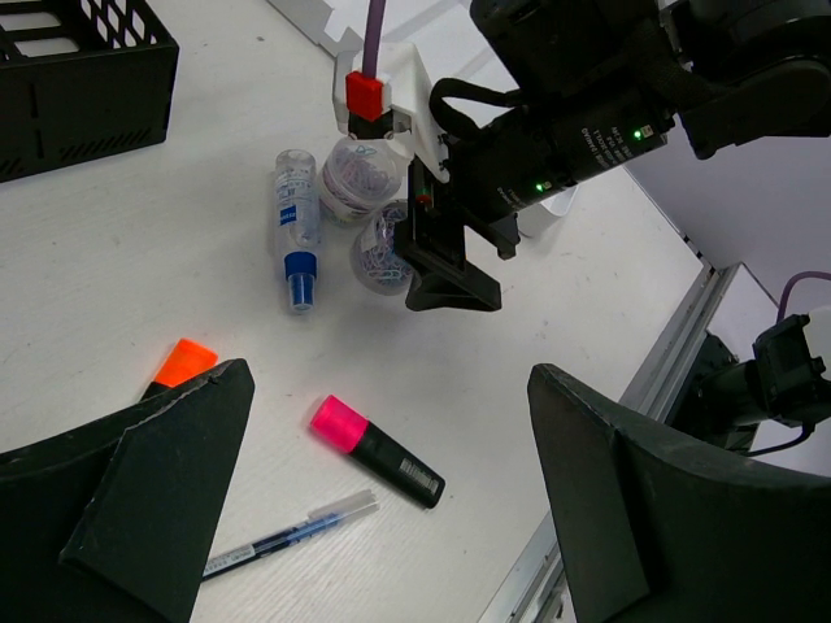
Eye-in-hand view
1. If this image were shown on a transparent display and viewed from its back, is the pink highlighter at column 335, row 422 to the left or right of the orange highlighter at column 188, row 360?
left
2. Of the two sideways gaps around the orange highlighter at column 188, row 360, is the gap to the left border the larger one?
no
